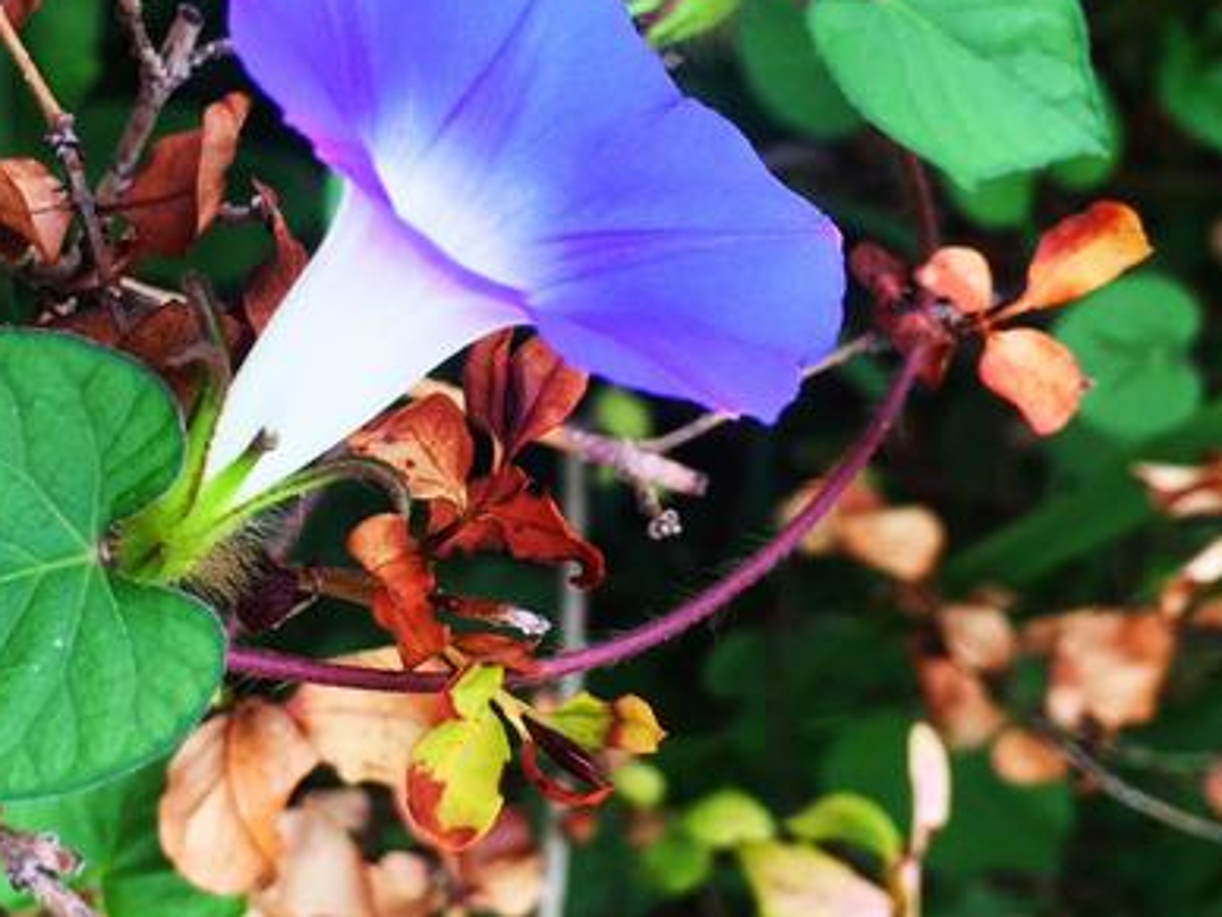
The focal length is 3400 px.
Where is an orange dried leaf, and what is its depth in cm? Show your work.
Position in the image: (234, 795)
Edges: (199, 887), (269, 704)
Span in the image = √((269 - 199)² + (887 - 704)²) = 196 px
Actual span ≈ 1.9 cm
Depth = focal length · actual span / span in the image = 3400 · 1.9 / 196 = 33.0 cm
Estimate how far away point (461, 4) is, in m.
0.294
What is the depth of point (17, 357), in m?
0.271
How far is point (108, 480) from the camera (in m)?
0.276
